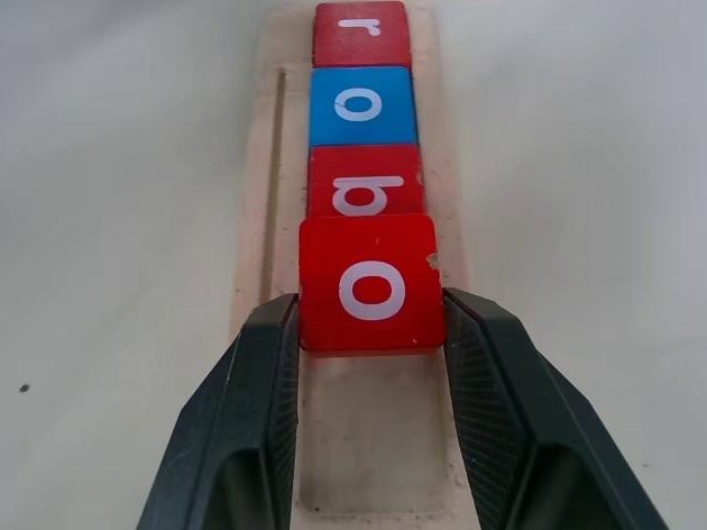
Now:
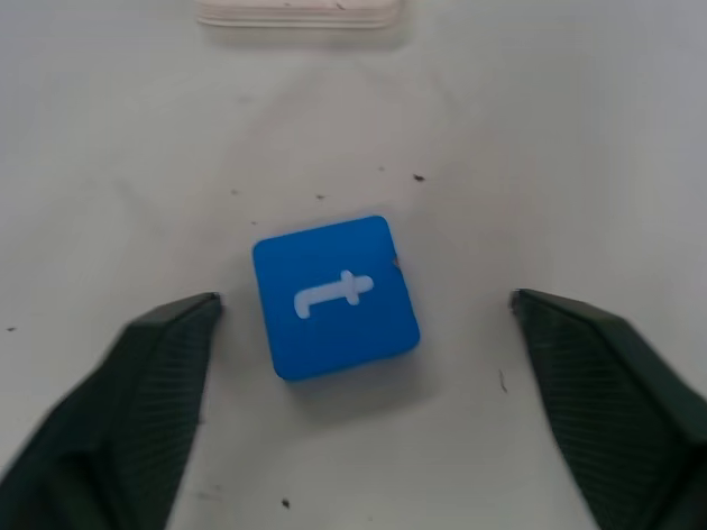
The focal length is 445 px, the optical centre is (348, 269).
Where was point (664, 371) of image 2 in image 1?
on the gripper
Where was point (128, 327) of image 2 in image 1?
on the gripper
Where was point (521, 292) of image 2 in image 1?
on the gripper
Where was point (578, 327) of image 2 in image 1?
on the gripper
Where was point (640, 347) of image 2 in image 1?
on the gripper
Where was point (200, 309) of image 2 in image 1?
on the gripper
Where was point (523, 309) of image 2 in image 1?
on the gripper
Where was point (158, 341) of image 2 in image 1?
on the gripper
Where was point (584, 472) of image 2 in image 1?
on the gripper
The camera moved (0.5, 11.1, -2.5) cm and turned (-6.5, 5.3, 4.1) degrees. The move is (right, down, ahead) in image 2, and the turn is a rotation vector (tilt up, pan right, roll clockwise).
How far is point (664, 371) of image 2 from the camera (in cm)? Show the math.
In image 1: it moves with the camera, so can't triangulate
Estimated depth ~ 6.5 cm
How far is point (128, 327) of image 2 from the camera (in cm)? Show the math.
In image 1: it moves with the camera, so can't triangulate
Estimated depth ~ 7.4 cm
